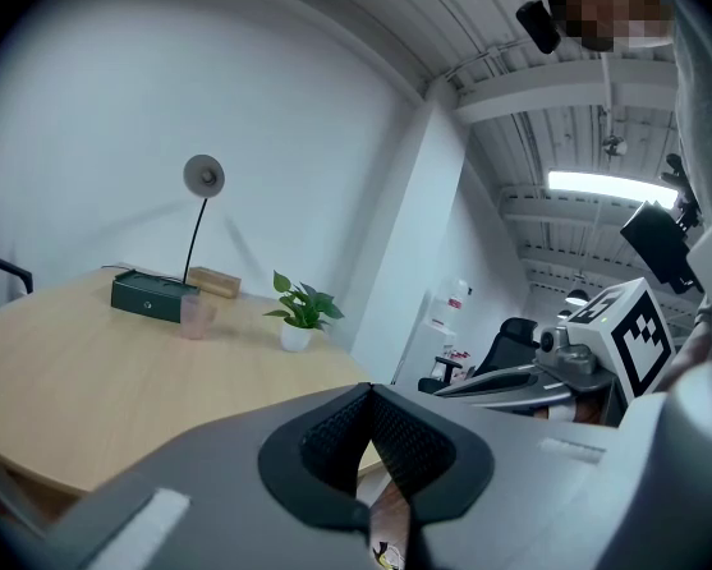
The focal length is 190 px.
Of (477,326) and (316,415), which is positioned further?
(477,326)

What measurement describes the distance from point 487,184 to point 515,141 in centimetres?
63.0

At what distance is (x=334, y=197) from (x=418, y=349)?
128.2 centimetres

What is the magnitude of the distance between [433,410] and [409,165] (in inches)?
54.40

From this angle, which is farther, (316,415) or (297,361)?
(297,361)

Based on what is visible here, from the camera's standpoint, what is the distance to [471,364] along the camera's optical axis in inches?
112.45

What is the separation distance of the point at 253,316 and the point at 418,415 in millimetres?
743

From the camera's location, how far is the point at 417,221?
46.79 inches

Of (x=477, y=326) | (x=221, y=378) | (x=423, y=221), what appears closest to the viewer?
(x=221, y=378)

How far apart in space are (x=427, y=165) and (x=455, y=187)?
37.0 centimetres

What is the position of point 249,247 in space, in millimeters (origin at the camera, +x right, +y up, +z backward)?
(-542, 196, -920)

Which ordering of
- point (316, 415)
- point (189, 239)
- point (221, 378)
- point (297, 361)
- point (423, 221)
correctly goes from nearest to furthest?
point (316, 415) < point (221, 378) < point (297, 361) < point (189, 239) < point (423, 221)

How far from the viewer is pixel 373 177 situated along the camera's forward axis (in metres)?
1.210

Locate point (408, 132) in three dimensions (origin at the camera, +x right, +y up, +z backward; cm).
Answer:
(37.9, 116.0, -121.9)

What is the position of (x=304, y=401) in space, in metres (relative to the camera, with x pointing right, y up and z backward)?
(-0.026, -0.058, -0.085)

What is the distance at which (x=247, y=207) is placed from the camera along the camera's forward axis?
34.45 inches

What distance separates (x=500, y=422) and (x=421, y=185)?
1.355 metres

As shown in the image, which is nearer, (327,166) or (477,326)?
(327,166)

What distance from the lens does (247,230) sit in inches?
35.37

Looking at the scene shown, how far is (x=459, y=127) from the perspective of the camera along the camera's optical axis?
1258mm

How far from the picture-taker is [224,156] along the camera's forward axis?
75.1 centimetres

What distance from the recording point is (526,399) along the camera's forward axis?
0.082 metres

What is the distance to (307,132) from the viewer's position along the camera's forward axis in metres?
0.926
